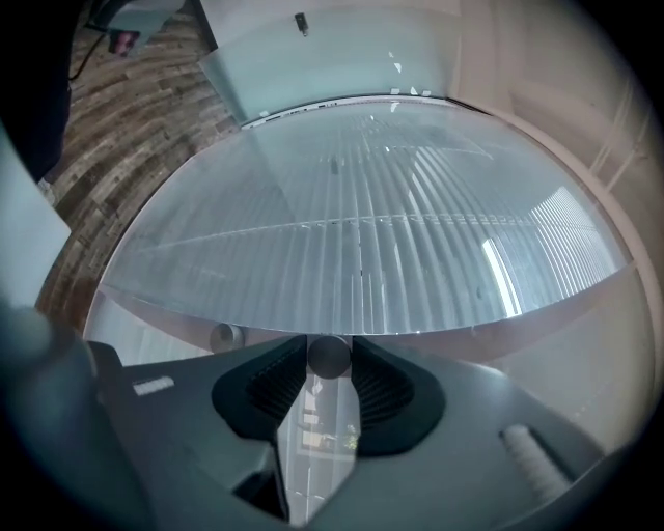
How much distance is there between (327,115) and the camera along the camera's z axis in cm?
55.3

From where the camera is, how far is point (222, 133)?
107.0 centimetres

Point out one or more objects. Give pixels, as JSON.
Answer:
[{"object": "small round grey knob", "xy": [329, 355]}]
